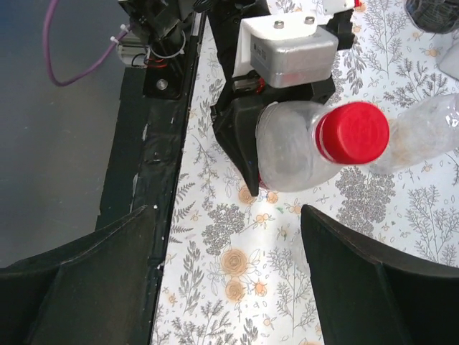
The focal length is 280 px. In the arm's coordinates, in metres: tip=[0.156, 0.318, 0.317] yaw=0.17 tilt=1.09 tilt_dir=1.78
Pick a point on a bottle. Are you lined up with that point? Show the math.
Bottle: pixel (306, 139)
Going straight down, the gripper lands at: (243, 229)
Error right in the picture ≈ 0.046 m
Error up in the picture ≈ 0.044 m
Picture right, in the arm's axes = (cos(yaw), sin(yaw)) = (cos(0.17), sin(0.17)) = (0.986, 0.169)
Picture up, in the arm's axes = (-sin(yaw), cos(yaw)) = (-0.169, 0.986)
Move = error right × picture right + error up × picture up = 0.046 × (0.986, 0.169) + 0.044 × (-0.169, 0.986) = (0.038, 0.051) m
Target = tip + move = (0.156, 0.318) + (0.038, 0.051) = (0.194, 0.369) m
Length of the move = √(0.038² + 0.051²) = 0.064 m
Lined up (within 0.02 m)? 0.064 ≥ 0.02, so no
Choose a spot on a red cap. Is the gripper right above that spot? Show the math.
Red cap: pixel (353, 133)
Going straight down, the gripper lands at: (243, 229)
Error right in the picture ≈ 0.062 m
Error up in the picture ≈ 0.036 m
Picture right, in the arm's axes = (cos(yaw), sin(yaw)) = (cos(0.17), sin(0.17)) = (0.986, 0.169)
Picture up, in the arm's axes = (-sin(yaw), cos(yaw)) = (-0.169, 0.986)
Move = error right × picture right + error up × picture up = 0.062 × (0.986, 0.169) + 0.036 × (-0.169, 0.986) = (0.055, 0.046) m
Target = tip + move = (0.156, 0.318) + (0.055, 0.046) = (0.211, 0.364) m
Length of the move = √(0.055² + 0.046²) = 0.072 m
Lined up (within 0.02 m)? 0.072 ≥ 0.02, so no
